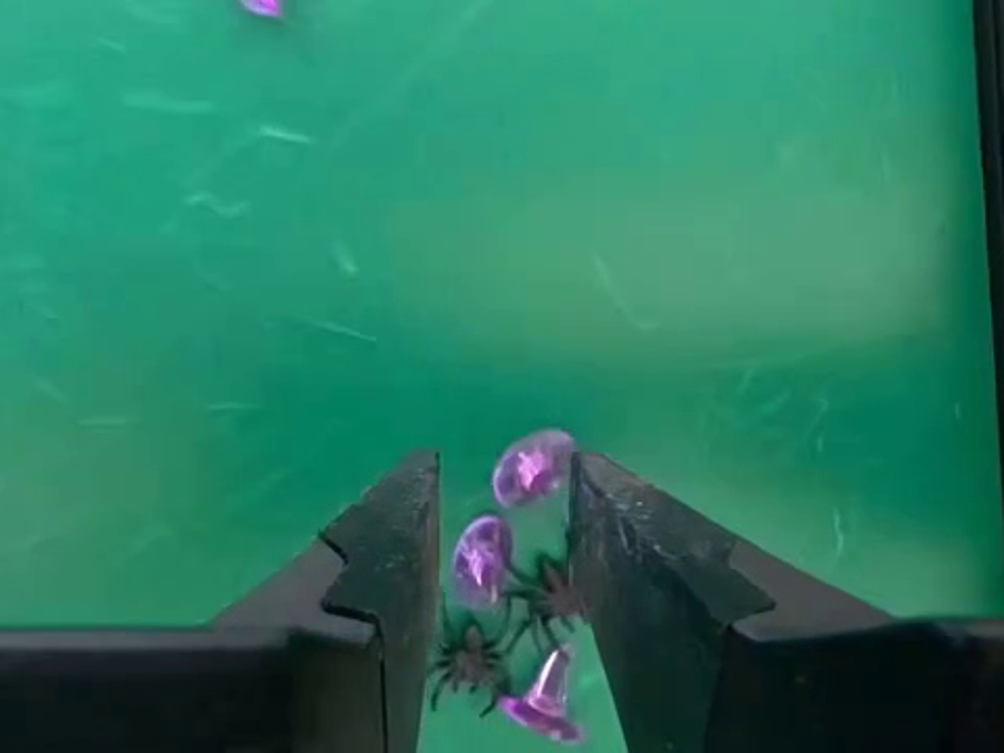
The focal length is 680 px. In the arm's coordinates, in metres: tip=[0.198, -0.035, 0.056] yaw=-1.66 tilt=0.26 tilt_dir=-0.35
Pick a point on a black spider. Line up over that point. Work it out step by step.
Black spider: at (471, 657)
Spot straight below the gripper: (479, 420)
Error right in the picture ≈ -0.002 m
Error up in the picture ≈ -0.063 m
Picture right, in the arm's axes = (cos(yaw), sin(yaw)) = (cos(-1.66), sin(-1.66)) = (-0.089, -0.996)
Picture up, in the arm's axes = (-sin(yaw), cos(yaw)) = (0.996, -0.089)
Move = error right · picture right + error up · picture up = -0.002 · (-0.089, -0.996) + (-0.063) · (0.996, -0.089) = (-0.063, 0.008) m
Target = tip + move = (0.198, -0.035) + (-0.063, 0.008) = (0.135, -0.027) m
Length of the move = √((-0.063)² + 0.008²) = 0.064 m
Lined up already (within 0.02 m)? 0.064 ≥ 0.02, so no
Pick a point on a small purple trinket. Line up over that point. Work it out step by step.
Small purple trinket: at (532, 469)
Spot straight below the gripper: (479, 420)
Error right in the picture ≈ 0.013 m
Error up in the picture ≈ -0.013 m
Picture right, in the arm's axes = (cos(yaw), sin(yaw)) = (cos(-1.66), sin(-1.66)) = (-0.089, -0.996)
Picture up, in the arm's axes = (-sin(yaw), cos(yaw)) = (0.996, -0.089)
Move = error right · picture right + error up · picture up = 0.013 · (-0.089, -0.996) + (-0.013) · (0.996, -0.089) = (-0.014, -0.012) m
Target = tip + move = (0.198, -0.035) + (-0.014, -0.012) = (0.184, -0.047) m
Length of the move = √((-0.014)² + (-0.012)²) = 0.018 m
Lined up already (within 0.02 m)? 0.018 < 0.02, so yes
